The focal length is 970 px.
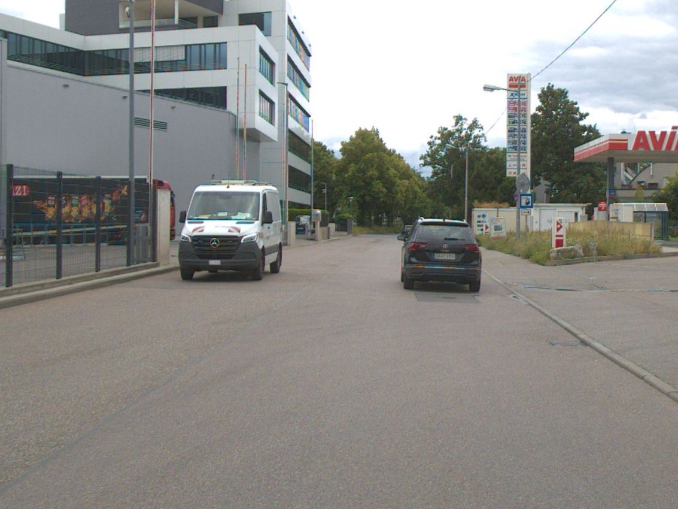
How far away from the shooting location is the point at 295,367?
34.5ft

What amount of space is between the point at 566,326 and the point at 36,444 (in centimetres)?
1017

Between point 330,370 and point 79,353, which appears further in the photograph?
point 79,353

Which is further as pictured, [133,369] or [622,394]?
[133,369]

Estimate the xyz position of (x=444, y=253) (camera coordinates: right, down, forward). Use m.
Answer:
(2.36, -0.03, 21.52)

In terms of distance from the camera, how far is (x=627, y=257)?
35.1m

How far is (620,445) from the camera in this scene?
6849 mm

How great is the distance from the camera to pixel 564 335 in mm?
14061

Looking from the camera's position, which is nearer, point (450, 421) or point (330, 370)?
point (450, 421)

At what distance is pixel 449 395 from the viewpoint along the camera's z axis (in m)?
8.82

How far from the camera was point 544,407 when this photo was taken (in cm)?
838

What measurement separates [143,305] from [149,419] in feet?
31.4

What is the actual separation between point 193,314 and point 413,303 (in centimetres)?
458

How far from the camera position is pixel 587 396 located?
29.3ft

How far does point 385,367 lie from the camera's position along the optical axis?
10491mm

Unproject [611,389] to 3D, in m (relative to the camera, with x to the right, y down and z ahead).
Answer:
(2.68, 1.27, 9.35)

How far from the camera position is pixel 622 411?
8.24 m

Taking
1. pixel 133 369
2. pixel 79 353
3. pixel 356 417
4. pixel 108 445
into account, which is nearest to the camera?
pixel 108 445

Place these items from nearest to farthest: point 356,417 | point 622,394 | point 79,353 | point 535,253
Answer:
1. point 356,417
2. point 622,394
3. point 79,353
4. point 535,253

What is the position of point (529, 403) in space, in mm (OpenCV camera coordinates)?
(1726, 1285, 8666)

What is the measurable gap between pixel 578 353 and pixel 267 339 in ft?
13.3

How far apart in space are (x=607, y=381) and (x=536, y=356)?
196 centimetres

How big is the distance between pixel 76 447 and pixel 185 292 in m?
13.3
